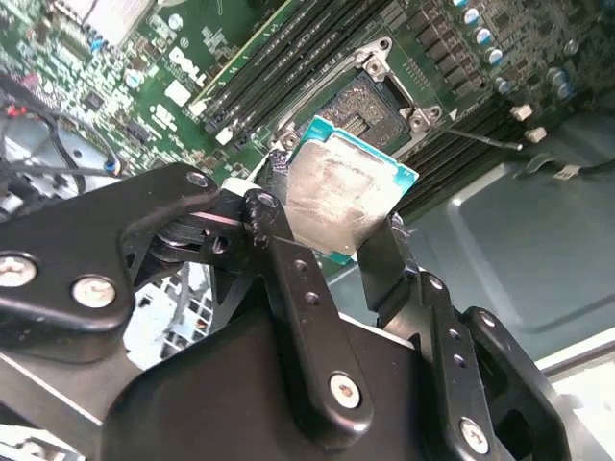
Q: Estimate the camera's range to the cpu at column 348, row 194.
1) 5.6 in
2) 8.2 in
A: 1
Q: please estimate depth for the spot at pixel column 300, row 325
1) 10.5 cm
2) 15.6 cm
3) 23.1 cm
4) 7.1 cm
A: 4
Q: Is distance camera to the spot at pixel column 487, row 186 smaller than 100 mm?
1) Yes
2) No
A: 2
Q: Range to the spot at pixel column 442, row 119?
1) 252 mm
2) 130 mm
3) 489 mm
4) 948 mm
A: 1
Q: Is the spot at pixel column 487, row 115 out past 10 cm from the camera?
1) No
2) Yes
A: 2
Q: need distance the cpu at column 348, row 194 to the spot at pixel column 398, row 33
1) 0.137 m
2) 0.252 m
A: 1
